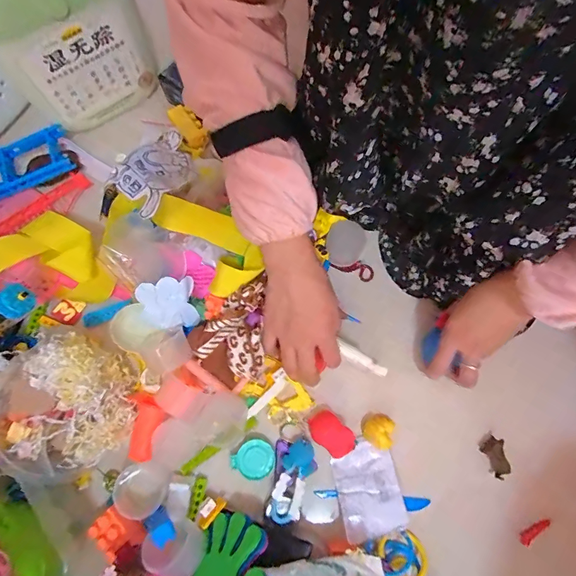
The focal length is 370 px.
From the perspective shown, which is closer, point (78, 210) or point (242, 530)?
point (242, 530)

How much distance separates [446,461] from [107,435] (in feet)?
1.448

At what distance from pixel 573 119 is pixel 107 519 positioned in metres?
0.518

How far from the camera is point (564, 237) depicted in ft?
0.860

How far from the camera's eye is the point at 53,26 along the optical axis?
0.386 metres

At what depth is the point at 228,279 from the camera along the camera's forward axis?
0.391 m

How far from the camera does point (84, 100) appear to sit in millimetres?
472

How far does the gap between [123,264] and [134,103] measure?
0.251m

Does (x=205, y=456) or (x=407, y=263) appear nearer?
(x=205, y=456)

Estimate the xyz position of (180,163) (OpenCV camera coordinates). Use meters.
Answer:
(-0.138, -0.160, 0.474)

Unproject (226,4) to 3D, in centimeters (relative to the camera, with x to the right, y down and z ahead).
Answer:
(-4.3, -19.7, 25.6)

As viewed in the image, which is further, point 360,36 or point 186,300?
point 186,300

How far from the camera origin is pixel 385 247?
1.608ft

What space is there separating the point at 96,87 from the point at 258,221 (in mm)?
324

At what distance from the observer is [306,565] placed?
13.67 inches

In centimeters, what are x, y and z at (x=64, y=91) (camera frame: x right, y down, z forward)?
(-27.0, -23.7, 44.7)

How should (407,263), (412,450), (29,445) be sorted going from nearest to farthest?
(29,445)
(407,263)
(412,450)

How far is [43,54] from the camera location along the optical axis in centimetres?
39.9

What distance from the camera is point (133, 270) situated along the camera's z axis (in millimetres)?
431

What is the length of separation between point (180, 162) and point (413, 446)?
51.0cm

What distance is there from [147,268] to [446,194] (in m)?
0.330

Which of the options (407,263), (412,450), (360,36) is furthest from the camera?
(412,450)

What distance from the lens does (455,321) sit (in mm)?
396
